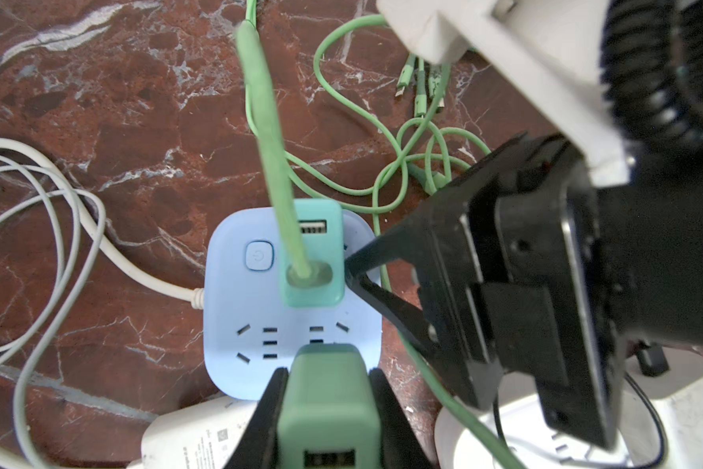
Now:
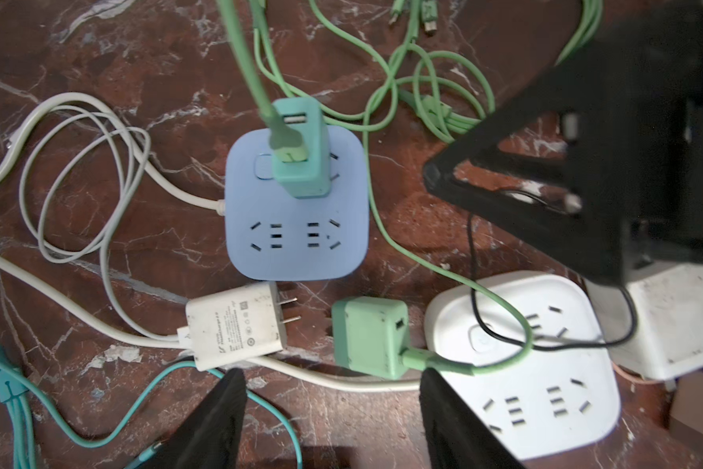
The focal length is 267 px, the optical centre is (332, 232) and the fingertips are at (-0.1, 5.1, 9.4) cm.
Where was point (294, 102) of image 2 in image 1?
[313, 207]
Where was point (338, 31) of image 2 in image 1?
[340, 97]
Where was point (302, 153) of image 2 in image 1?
[316, 267]
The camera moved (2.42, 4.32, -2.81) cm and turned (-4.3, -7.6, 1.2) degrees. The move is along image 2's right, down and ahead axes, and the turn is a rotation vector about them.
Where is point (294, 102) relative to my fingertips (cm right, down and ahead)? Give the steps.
Match in image 1: (313, 207)
Lens distortion: small, but non-square pixels can throw off triangulation
Depth by eye ≈ 13.4 cm
Right of the camera ≈ -1.9 cm
Down from the camera ≈ -6.1 cm
From the fingertips = (right, down, depth) - fingertips = (-1.9, -6.1, 13.4) - (-0.1, 5.1, 9.4) = (-1.8, -11.2, 4.0) cm
Between the fingers? no
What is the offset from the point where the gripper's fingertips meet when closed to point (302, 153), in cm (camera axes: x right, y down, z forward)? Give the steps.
Match in image 1: (316, 267)
Lens distortion: small
Without the rotation = (316, 267) rotated by (4.3, 7.6, -1.2) degrees = (352, 247)
Parallax in y = 247 - 153 = 94 px
Pixels from centre = 247 - 232 = 15 px
Depth = (focal length · move down - pixels from centre · move ahead) / parallax = (267 · 4.32 - 15 · (-2.81)) / 94 = (1153.44 - (-42.15)) / 94 = 1195.59 / 94 = 12.7 cm
Right of the camera ≈ -1.4 cm
Down from the camera ≈ -3.5 cm
From the fingertips = (right, down, depth) - fingertips = (-1.4, -3.5, 12.7) - (-0.1, 5.1, 9.4) = (-1.3, -8.6, 3.3) cm
Between the fingers? no
